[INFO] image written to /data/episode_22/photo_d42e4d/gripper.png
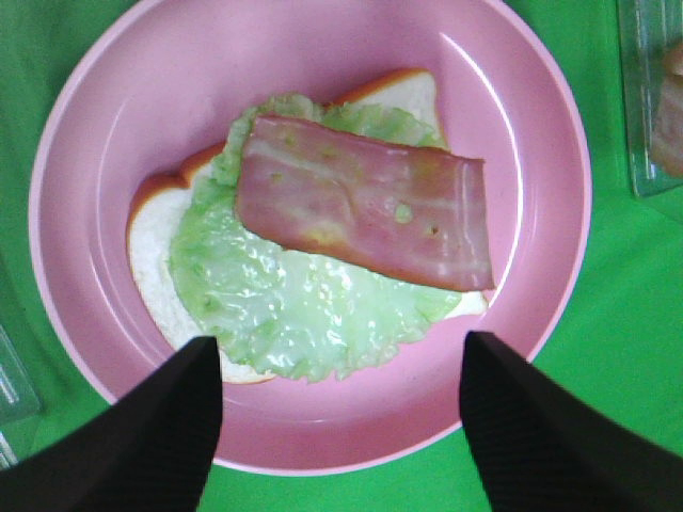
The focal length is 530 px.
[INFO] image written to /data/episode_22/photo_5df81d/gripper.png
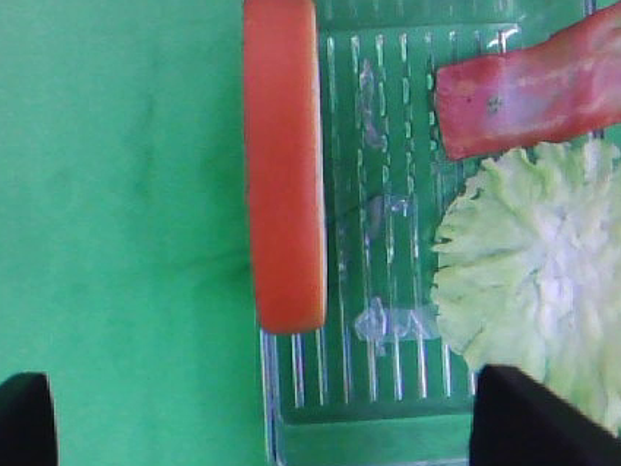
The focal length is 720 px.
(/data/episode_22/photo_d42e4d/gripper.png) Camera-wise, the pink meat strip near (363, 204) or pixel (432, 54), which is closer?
the pink meat strip near (363, 204)
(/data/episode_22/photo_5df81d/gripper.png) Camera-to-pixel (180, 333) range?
about 31.1 centimetres
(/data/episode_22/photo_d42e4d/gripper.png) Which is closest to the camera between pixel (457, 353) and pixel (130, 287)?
pixel (130, 287)
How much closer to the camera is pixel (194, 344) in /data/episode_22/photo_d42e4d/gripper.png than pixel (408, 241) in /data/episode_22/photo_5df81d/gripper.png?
21.5 centimetres
